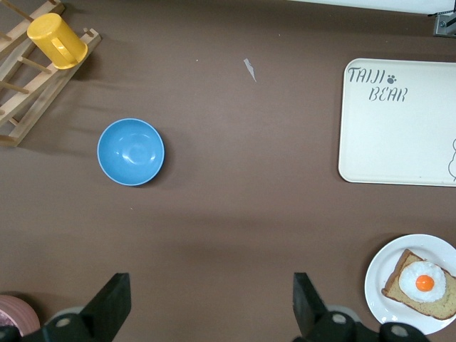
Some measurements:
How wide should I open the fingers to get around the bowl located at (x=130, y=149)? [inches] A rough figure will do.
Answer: From the image, the width of the bowl located at (x=130, y=149) is estimated at 5 inches.
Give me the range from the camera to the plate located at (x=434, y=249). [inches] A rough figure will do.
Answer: The distance between the camera and the plate located at (x=434, y=249) comes out to 23 inches.
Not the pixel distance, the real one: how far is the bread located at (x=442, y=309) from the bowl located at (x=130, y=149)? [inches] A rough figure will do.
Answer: The bowl located at (x=130, y=149) lies at a distance from the bread located at (x=442, y=309) of about 28 inches.
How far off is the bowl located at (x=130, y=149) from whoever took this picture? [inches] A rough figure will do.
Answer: The distance between the camera and the bowl located at (x=130, y=149) comes out to 23 inches.
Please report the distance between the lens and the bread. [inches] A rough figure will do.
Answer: From the viewpoint of this photo, the bread is 21 inches away.
